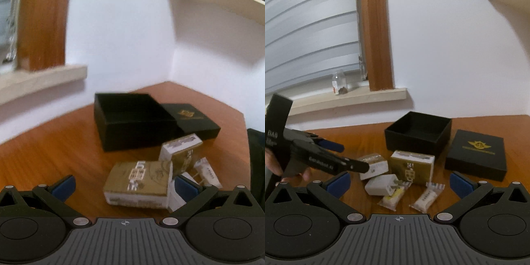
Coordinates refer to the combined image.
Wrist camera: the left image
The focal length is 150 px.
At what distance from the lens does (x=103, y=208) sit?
168 millimetres

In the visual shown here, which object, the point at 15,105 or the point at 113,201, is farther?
the point at 15,105

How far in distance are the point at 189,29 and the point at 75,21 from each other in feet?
1.896

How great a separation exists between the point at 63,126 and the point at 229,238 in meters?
0.315

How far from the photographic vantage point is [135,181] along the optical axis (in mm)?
165

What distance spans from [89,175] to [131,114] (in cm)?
19.6

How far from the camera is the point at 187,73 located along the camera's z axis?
0.684 metres

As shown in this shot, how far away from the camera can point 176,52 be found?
665mm

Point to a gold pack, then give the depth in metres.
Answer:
(138, 184), 0.160 metres

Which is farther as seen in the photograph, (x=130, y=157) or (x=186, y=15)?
(x=186, y=15)

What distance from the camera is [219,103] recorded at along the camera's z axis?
23.81 inches

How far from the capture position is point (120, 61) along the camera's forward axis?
1.335 ft

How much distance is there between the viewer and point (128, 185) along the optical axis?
163mm

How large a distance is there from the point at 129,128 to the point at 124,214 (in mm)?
123

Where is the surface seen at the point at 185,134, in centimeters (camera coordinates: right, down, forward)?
(10.3, 0.2, 28.3)

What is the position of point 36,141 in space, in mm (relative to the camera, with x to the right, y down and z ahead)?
(-175, 16, 240)

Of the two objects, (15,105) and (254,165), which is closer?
(15,105)

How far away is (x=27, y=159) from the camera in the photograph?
0.202m
